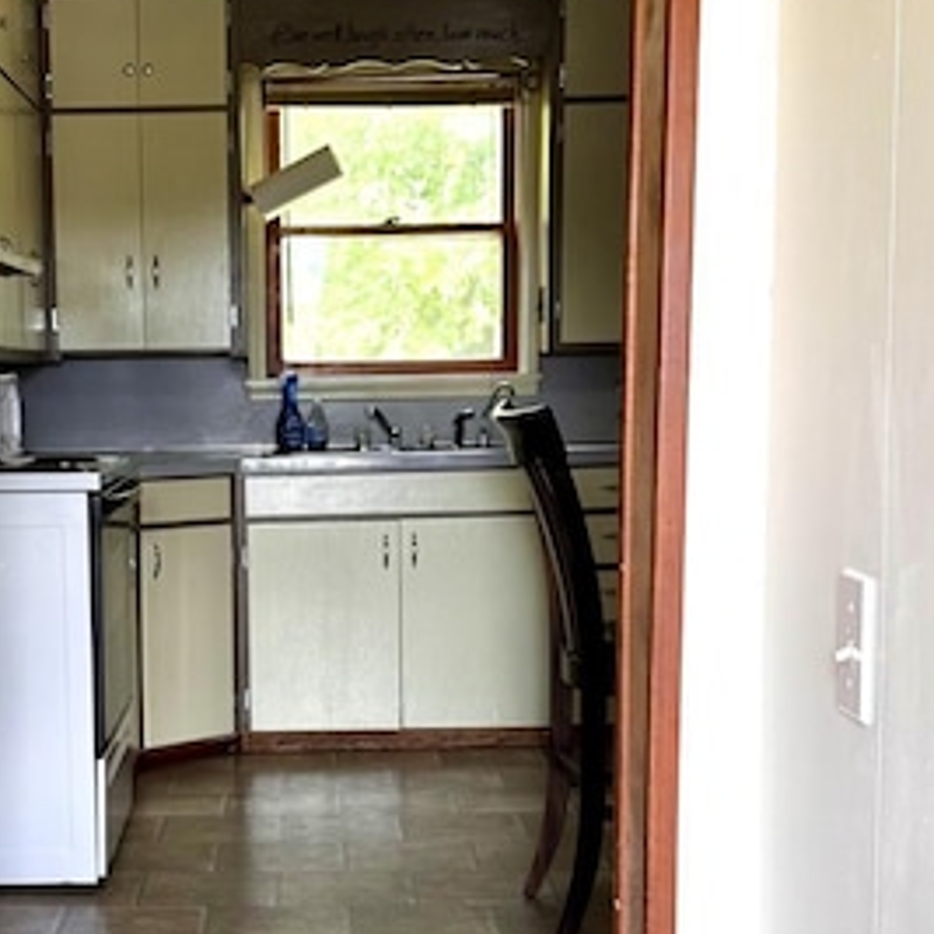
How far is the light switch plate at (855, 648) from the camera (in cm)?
150.4
